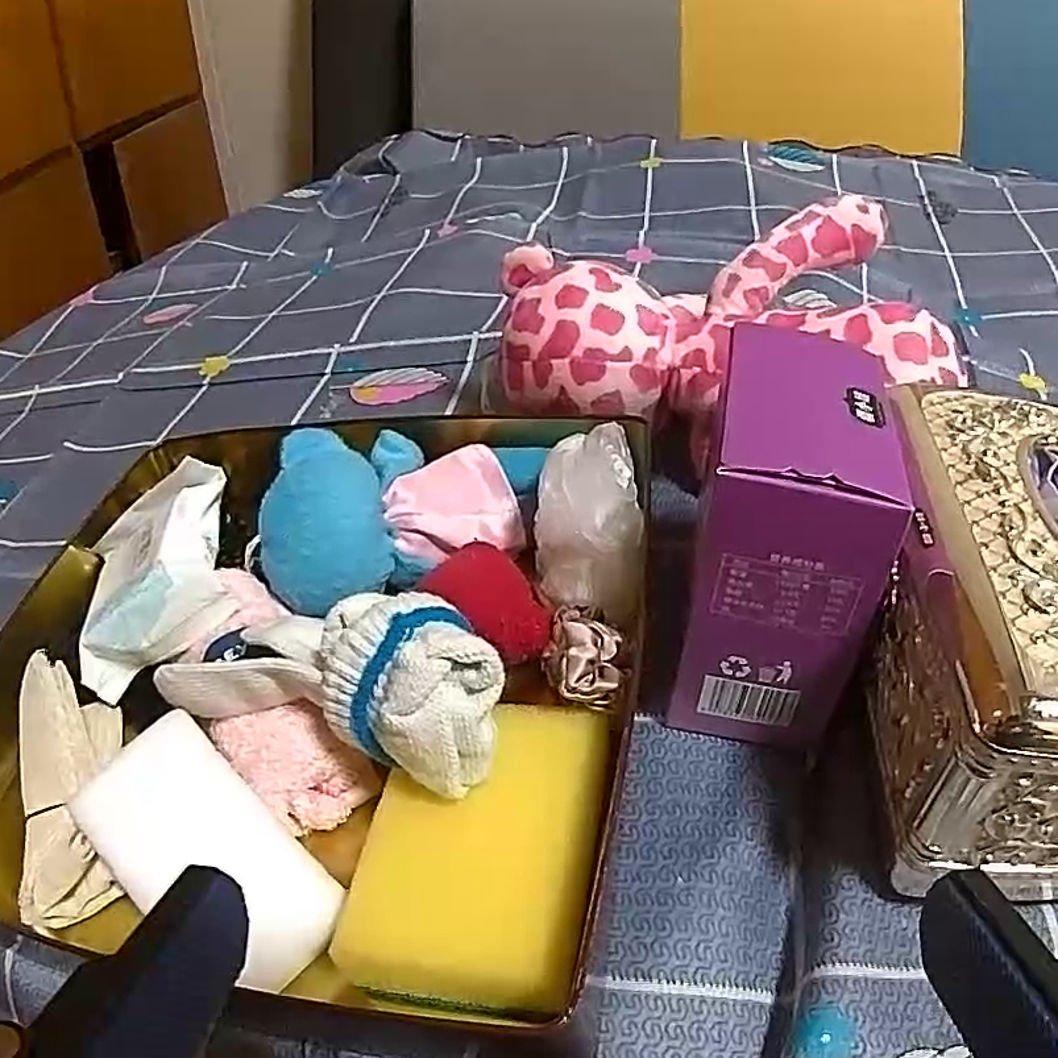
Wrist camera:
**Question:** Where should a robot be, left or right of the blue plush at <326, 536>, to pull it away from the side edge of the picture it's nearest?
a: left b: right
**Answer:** b

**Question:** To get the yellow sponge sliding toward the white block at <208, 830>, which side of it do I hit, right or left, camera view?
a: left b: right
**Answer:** b

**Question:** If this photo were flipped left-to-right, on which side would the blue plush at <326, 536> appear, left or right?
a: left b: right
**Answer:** b

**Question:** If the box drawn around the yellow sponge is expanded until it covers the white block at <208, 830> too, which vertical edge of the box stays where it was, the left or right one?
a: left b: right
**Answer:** b

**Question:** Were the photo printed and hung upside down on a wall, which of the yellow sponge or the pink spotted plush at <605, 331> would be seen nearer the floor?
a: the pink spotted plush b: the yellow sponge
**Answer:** a

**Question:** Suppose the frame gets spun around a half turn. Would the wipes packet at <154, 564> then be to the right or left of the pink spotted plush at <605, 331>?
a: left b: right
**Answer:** b

